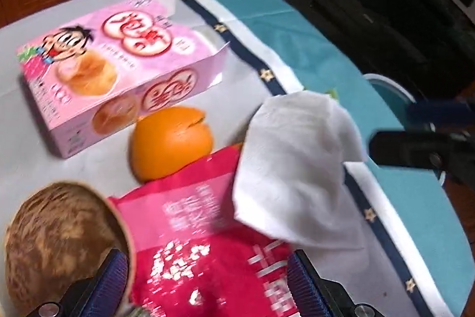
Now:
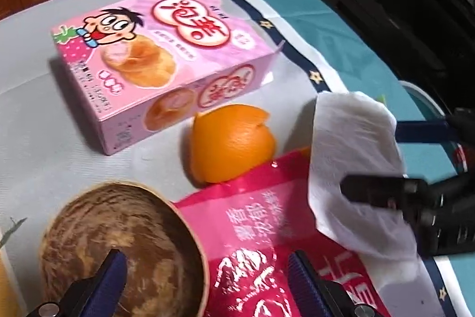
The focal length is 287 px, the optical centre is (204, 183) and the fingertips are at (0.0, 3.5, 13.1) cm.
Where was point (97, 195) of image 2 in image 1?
[49, 193]
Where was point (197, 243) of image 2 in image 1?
[126, 232]
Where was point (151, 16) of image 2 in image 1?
[101, 31]
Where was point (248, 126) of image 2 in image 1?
[181, 126]
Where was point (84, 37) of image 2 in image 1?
[42, 55]
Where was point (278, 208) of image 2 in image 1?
[213, 200]
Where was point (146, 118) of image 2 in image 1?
[93, 124]
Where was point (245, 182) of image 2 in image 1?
[180, 177]
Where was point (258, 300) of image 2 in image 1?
[193, 286]
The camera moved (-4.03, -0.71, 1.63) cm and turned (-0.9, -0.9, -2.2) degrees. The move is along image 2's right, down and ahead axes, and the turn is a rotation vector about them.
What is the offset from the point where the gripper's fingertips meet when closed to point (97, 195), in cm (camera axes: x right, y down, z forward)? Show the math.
Match in image 1: (49, 193)
Lens distortion: too large to triangulate
Estimated depth ~ 16.2 cm
Right of the camera ~ -6.4 cm
Down from the camera ~ 0.7 cm
Offset = (right, down, depth) - fingertips = (-6.4, 0.7, 16.2) - (0.0, 3.5, 13.1) = (-6.4, -2.8, 3.1) cm
Would closing now pinch that exact spot? no
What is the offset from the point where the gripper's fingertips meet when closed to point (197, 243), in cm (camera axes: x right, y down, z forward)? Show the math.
Match in image 1: (126, 232)
Lens distortion: small
Corrected for the turn = (126, 232) rotated by (0.9, 0.9, 2.2) degrees = (129, 224)
Parallax in x = 129 - 197 = -68 px
Pixels from centre = 129 - 204 = -75 px
Depth = (focal length * move right - pixels from centre * move ahead) / parallax = (287 * (-4.03) - (-75) * 1.63) / (-68) = (-1156.61 - (-122.25)) / (-68) = -1034.36 / (-68) = 15.2 cm
Right of the camera = (x - centre x) * depth / focal length = (197 - 204) * 15.2 / 287 = -0.4 cm
Down from the camera = (y - centre y) * depth / focal length = (243 - 183) * 15.2 / 287 = 3.2 cm
Offset = (right, down, depth) - fingertips = (-0.4, 3.2, 15.2) - (0.0, 3.5, 13.1) = (-0.4, -0.3, 2.1) cm
Would closing now pinch that exact spot? no
